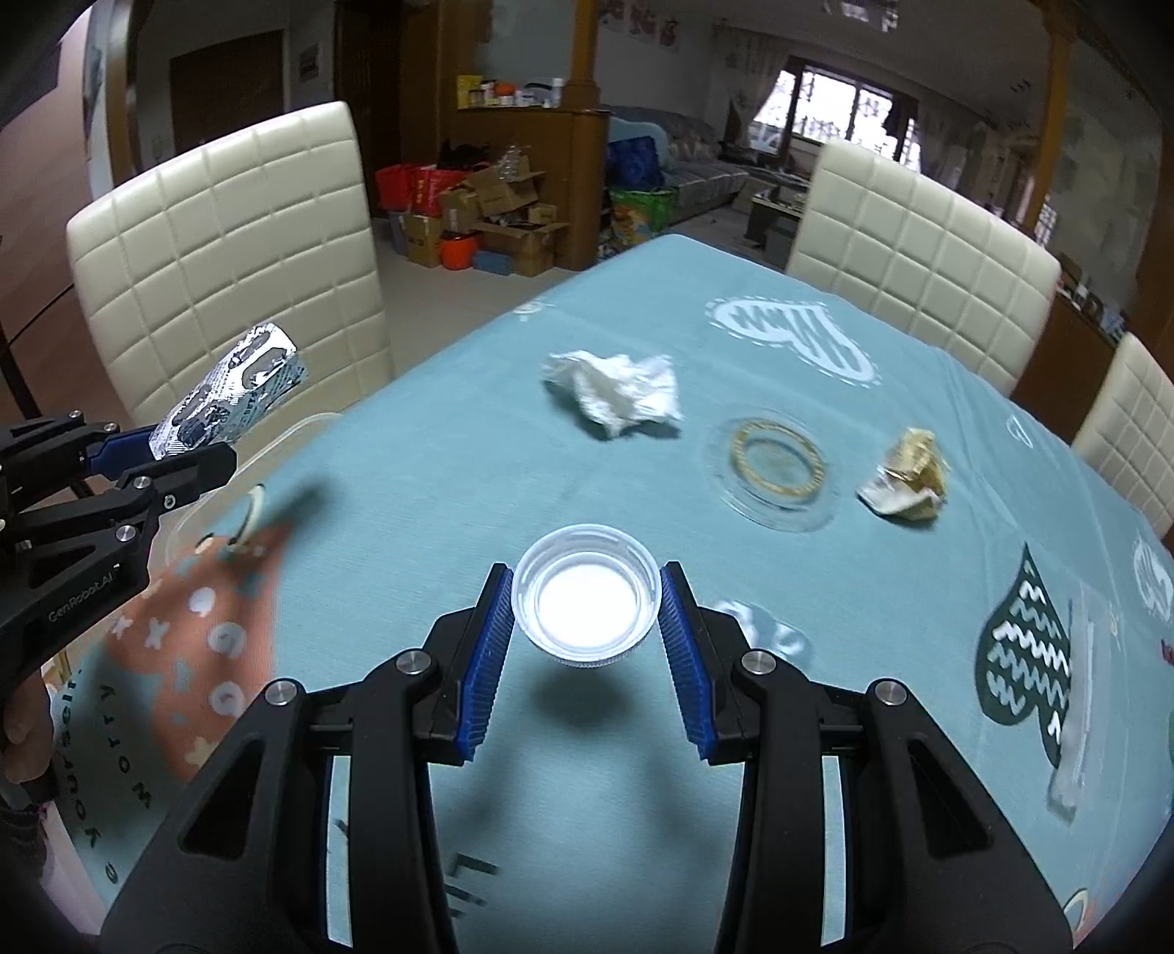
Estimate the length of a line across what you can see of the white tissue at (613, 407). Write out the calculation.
Actual span ≈ 4.3 cm
Endpoints: (607, 358), (617, 434)
Span in the image = sqrt((617 - 607)^2 + (434 - 358)^2) = 77 px
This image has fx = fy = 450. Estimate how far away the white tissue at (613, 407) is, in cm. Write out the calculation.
Distance = focal length * actual span / span in the image = 450 * 4.3 / 77 = 25.1 cm
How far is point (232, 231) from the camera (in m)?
0.347
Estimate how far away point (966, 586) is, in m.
0.196
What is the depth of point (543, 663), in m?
0.165
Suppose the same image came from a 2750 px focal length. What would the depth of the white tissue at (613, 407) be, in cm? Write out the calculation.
Distance = focal length * actual span / span in the image = 2750 * 4.3 / 77 = 153.6 cm
